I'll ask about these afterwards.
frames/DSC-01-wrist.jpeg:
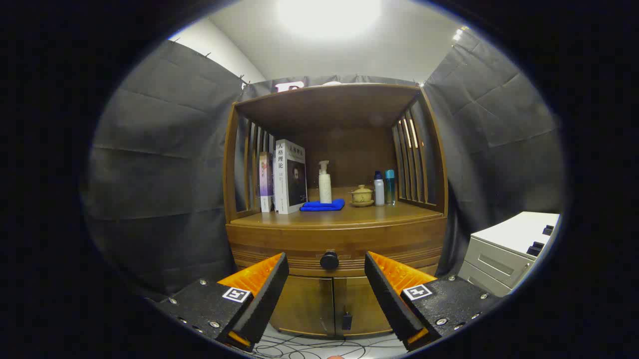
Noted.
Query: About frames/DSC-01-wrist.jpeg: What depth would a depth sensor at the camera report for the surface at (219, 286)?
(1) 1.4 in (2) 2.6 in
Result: (2)
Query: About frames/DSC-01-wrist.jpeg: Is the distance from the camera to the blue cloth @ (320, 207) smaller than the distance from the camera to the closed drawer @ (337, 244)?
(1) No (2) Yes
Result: (1)
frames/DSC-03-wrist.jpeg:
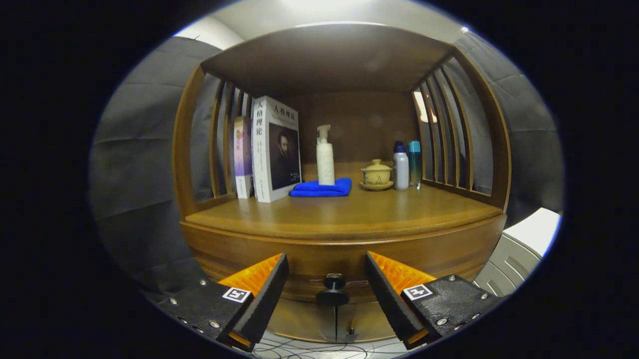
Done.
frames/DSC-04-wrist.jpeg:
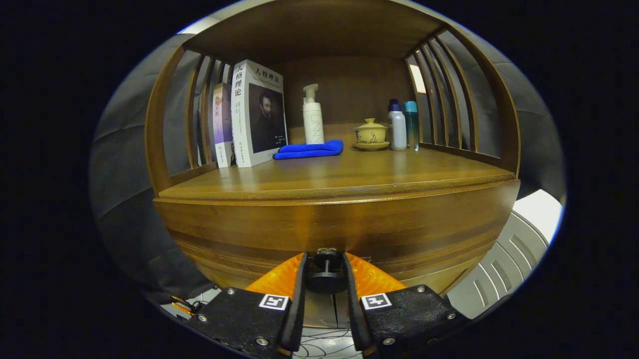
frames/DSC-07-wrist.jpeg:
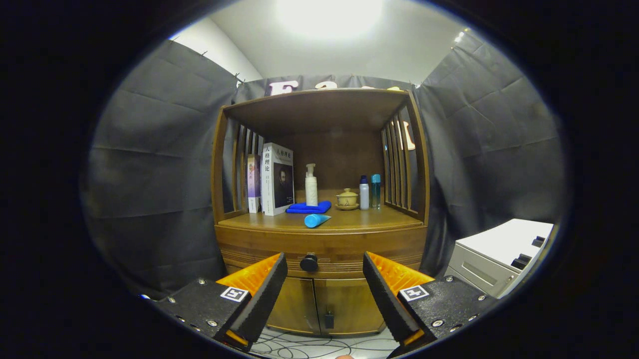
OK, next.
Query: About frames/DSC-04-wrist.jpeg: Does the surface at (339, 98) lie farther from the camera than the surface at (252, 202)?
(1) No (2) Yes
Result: (2)
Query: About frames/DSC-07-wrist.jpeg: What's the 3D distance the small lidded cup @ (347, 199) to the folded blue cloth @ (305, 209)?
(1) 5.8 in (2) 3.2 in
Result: (1)
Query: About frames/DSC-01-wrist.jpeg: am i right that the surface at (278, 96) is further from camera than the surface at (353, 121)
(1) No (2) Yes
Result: (1)
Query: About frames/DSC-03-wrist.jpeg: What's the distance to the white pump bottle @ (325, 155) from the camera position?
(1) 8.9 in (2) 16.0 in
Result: (2)
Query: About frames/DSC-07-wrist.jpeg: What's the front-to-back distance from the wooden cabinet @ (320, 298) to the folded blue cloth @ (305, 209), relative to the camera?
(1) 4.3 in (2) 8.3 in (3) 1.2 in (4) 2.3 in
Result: (2)
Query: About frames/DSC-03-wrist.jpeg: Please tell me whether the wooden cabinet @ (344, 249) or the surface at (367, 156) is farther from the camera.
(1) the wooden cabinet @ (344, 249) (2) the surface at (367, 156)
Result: (2)
